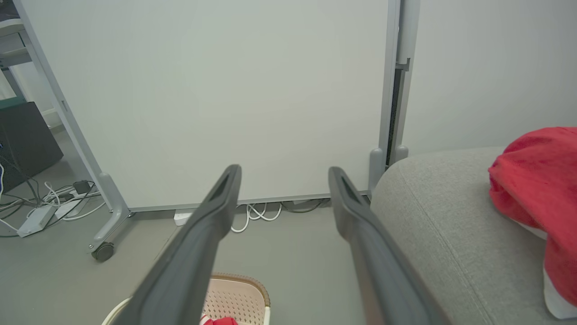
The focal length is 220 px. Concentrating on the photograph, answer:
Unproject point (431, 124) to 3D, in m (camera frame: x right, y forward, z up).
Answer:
(0.439, 0.658, 0.112)

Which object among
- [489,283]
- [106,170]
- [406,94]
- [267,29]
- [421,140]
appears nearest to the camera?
[489,283]

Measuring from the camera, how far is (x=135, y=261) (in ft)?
2.332

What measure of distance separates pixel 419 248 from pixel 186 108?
25.98 inches

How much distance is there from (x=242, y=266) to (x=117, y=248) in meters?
0.486

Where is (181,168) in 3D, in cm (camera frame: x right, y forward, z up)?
(-35.9, 75.2, -2.5)

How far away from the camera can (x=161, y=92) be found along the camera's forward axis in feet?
2.077

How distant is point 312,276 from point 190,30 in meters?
0.730

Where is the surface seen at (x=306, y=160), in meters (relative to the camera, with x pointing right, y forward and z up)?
(0.065, 0.724, 0.004)

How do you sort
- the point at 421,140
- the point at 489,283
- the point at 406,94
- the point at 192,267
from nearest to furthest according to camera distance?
the point at 192,267 → the point at 489,283 → the point at 406,94 → the point at 421,140

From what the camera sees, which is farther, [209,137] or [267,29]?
[209,137]

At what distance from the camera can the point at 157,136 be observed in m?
0.698

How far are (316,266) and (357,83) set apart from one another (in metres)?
0.530

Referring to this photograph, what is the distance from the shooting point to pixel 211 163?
740mm

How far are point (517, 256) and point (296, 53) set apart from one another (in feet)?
1.860

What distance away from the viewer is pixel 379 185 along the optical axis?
46.9 centimetres

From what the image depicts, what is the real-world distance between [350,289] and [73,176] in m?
1.766

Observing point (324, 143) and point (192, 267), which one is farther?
point (324, 143)

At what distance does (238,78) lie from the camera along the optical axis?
61.0 cm

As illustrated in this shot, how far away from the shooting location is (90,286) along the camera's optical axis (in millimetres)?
640

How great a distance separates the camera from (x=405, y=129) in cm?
67.1

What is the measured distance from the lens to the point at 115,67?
1.981ft

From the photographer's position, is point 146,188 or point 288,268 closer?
point 288,268
